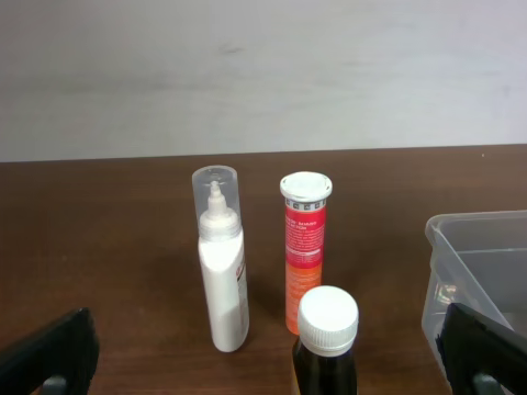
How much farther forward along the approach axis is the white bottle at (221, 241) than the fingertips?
13.4 centimeters forward.
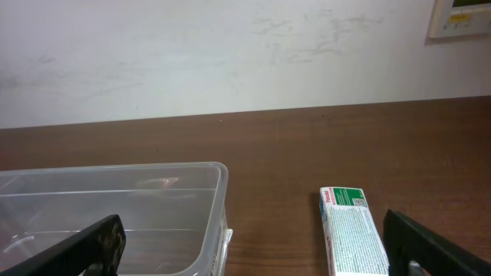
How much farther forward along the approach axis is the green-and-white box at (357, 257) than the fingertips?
9.3 centimeters forward.
